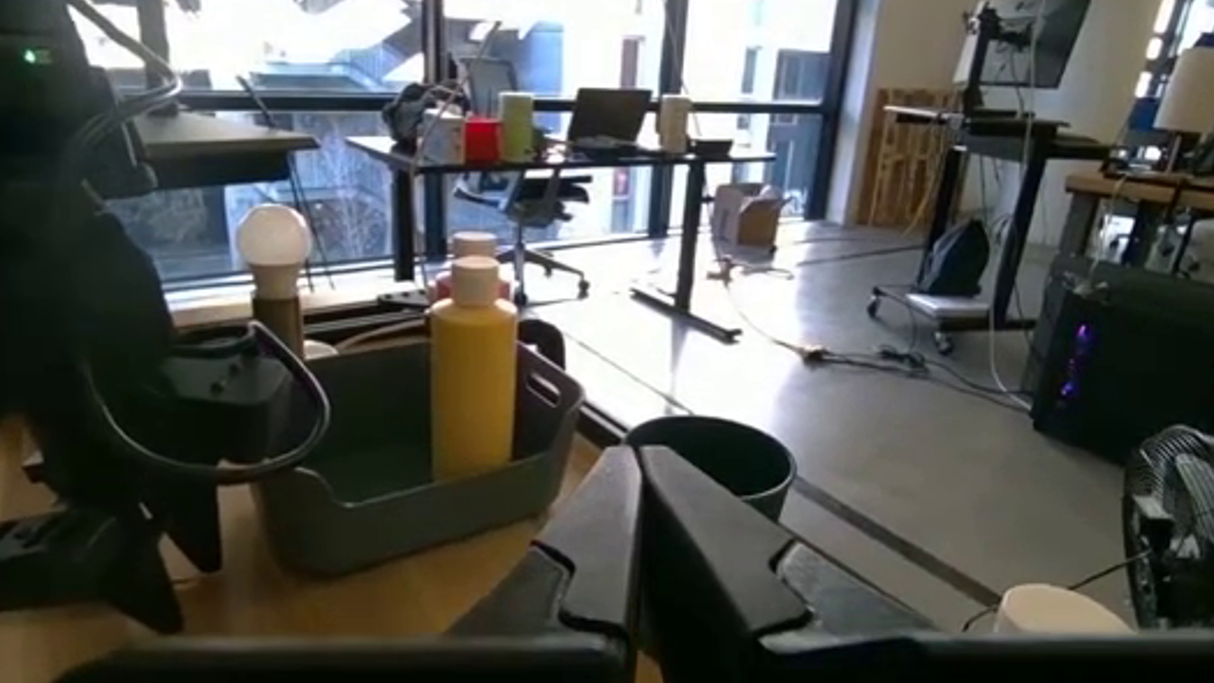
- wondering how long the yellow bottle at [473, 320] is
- I make the yellow bottle at [473, 320] about 0.131 m.
